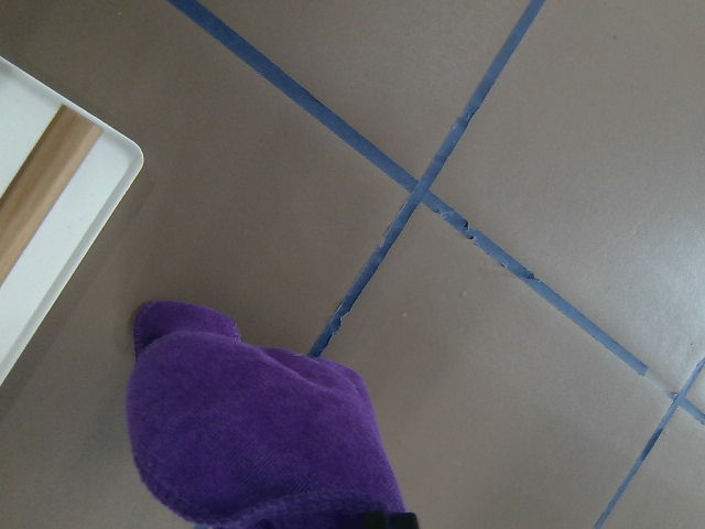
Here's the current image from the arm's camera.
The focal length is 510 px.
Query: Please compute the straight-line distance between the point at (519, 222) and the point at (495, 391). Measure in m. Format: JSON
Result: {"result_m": 0.146}
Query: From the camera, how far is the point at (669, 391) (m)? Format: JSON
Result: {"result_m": 0.531}
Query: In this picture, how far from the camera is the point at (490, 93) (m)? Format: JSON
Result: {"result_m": 0.364}
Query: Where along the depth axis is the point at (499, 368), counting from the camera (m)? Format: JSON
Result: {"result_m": 0.431}
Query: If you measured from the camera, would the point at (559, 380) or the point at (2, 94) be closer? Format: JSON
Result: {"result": "point at (2, 94)"}
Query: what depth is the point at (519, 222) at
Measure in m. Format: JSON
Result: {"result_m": 0.402}
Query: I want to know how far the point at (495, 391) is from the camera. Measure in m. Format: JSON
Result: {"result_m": 0.436}
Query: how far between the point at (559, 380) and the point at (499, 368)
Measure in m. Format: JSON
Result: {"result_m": 0.072}
